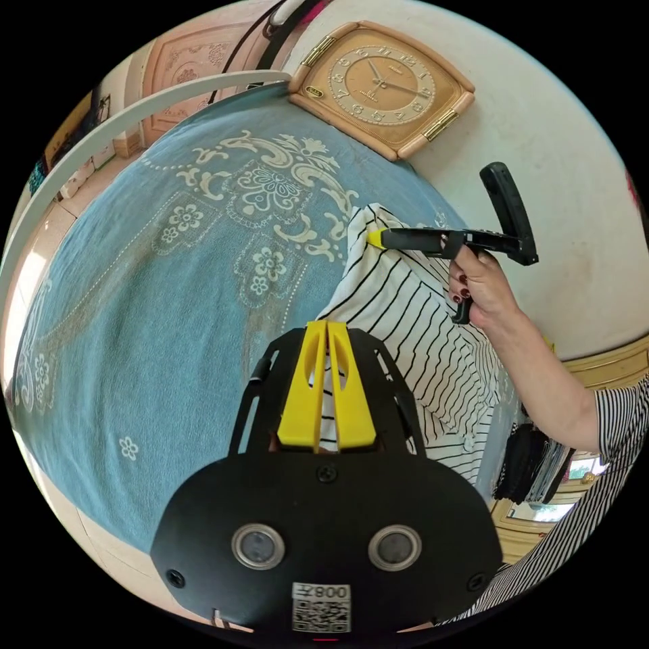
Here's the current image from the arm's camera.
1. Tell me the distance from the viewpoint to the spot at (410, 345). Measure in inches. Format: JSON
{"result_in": 8.8}
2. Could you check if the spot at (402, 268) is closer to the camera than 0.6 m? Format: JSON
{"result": true}
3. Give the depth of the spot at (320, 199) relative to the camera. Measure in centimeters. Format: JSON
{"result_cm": 20.7}
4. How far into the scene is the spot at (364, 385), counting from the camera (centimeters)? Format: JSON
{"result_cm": 8.1}
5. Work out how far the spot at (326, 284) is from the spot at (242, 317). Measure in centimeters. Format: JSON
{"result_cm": 8.8}
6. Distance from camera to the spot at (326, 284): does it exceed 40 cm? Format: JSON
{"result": false}
